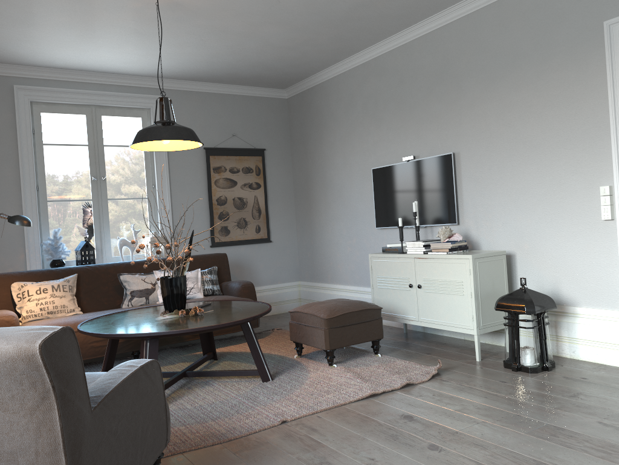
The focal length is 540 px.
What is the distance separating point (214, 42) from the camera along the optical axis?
15.8 feet

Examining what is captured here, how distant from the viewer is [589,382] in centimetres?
317

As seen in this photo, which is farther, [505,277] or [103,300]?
[103,300]

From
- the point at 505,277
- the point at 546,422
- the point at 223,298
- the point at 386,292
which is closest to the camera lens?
the point at 546,422

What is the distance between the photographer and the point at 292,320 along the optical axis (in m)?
4.18

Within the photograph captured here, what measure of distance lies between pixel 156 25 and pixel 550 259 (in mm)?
3531

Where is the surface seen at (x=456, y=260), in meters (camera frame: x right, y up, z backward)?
(1.07, -0.23, -3.91)

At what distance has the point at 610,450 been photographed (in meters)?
2.28

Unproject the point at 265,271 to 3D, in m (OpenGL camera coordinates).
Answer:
(-0.53, -0.51, -6.49)

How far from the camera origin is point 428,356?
4019mm

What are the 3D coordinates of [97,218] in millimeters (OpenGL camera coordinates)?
(-2174, 104, -5499)

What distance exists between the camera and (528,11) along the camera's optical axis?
3877 mm

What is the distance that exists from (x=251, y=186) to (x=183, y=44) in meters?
2.00

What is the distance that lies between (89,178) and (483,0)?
13.2 ft

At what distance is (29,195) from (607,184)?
4885 mm

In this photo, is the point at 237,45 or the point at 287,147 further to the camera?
the point at 287,147

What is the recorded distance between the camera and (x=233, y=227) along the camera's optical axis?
20.5ft

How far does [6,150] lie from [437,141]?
3987 mm

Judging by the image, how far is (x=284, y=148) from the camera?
669cm

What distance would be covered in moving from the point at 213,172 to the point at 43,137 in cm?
176

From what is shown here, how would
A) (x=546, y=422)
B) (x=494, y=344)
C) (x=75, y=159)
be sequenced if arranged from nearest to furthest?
1. (x=546, y=422)
2. (x=494, y=344)
3. (x=75, y=159)

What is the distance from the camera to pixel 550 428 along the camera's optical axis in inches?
100

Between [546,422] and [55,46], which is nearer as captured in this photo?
[546,422]
